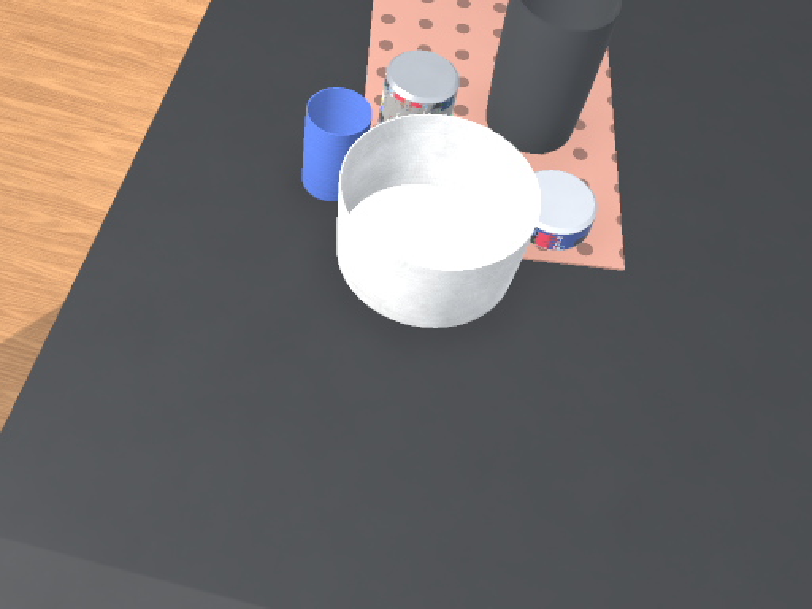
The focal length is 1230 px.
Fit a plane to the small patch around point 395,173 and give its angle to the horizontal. roughly 86°
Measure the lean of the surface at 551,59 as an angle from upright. roughly 1°
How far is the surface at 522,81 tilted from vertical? roughly 2°
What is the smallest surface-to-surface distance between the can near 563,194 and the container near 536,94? roughly 5cm
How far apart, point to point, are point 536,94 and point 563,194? roughly 11cm
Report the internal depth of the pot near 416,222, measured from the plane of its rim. roughly 10cm
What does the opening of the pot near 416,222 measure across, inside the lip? roughly 19cm
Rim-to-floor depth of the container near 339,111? roughly 10cm
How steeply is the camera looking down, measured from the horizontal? roughly 54°
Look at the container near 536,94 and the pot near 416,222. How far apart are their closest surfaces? roughly 8cm
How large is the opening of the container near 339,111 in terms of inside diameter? roughly 6cm
